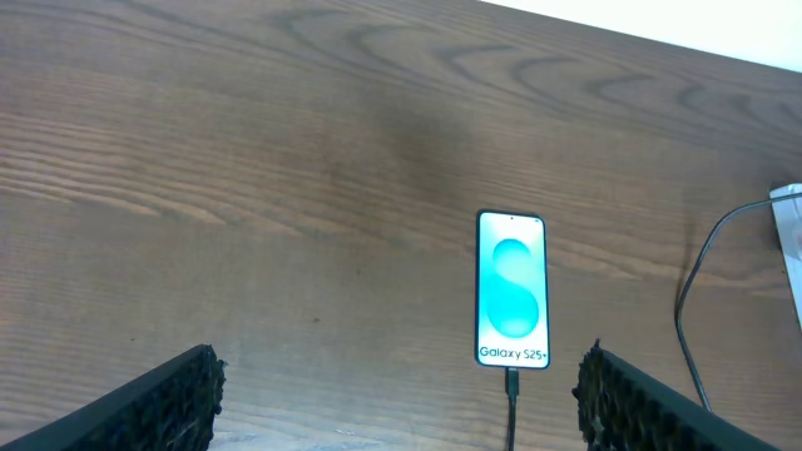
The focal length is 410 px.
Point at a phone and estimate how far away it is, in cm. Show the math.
Pixel: (514, 345)
Opposite edges: (513, 213), (513, 366)
Size in pixels = 366 - 213 = 153 px
Actual size ≈ 15.6 cm
Distance from the camera = focal length * actual size / size in pixels = 410 * 15.6 / 153 = 41.8 cm
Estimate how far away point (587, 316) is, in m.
0.427
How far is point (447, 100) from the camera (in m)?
0.478
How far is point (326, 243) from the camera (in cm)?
40.2
